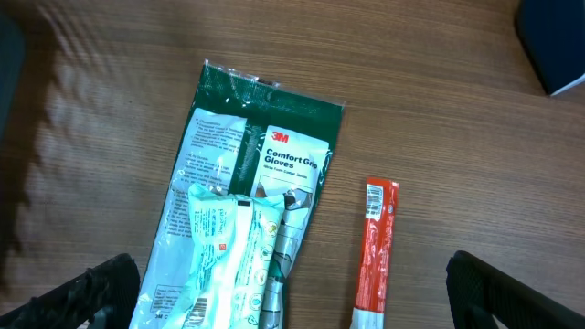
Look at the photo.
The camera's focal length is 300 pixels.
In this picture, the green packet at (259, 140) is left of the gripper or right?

left

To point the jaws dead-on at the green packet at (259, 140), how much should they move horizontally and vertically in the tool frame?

31 millimeters left, then 27 millimeters down

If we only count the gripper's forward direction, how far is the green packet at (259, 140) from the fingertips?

183 millimeters

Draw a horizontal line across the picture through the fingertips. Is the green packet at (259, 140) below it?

no

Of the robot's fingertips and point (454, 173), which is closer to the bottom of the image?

the robot's fingertips

